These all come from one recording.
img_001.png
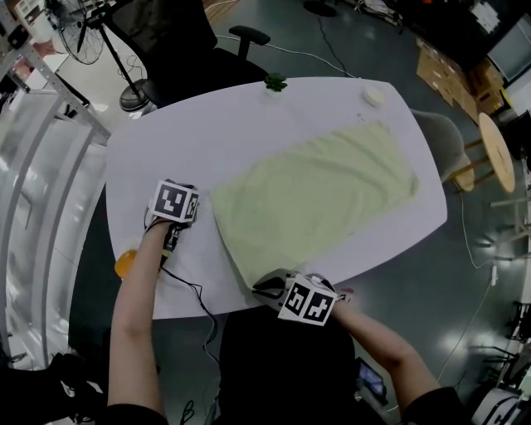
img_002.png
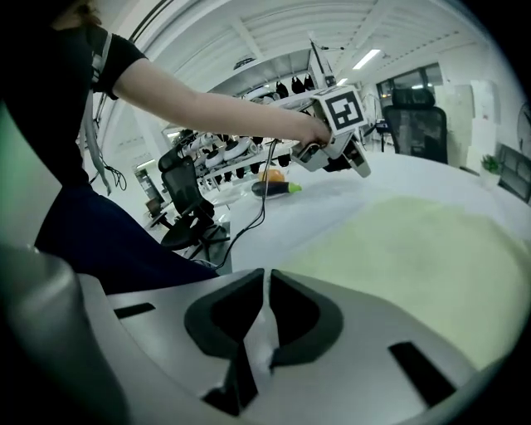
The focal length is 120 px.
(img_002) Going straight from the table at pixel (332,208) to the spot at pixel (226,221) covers 1675 mm.
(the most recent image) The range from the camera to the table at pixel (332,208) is 225 mm.
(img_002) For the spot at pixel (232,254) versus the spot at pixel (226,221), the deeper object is the spot at pixel (226,221).
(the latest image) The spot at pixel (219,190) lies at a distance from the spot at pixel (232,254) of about 2096 mm.
